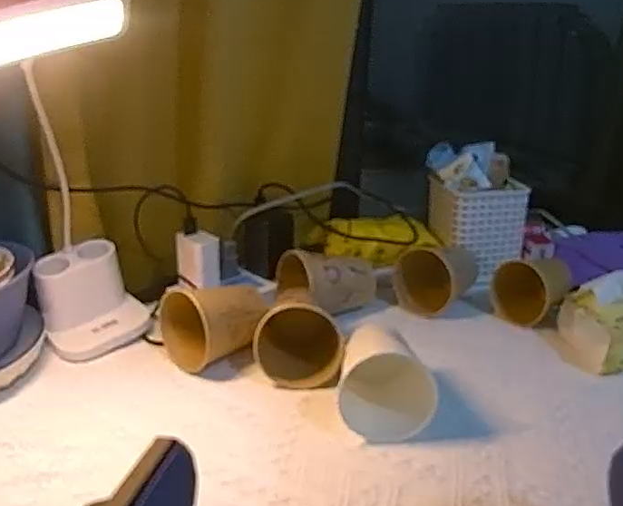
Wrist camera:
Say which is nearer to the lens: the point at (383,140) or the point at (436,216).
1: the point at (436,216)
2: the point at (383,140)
1: the point at (436,216)
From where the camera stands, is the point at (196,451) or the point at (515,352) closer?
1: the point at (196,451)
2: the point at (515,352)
1: the point at (196,451)
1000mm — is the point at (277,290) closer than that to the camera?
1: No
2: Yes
2: Yes
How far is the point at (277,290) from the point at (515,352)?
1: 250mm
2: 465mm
1: 250mm
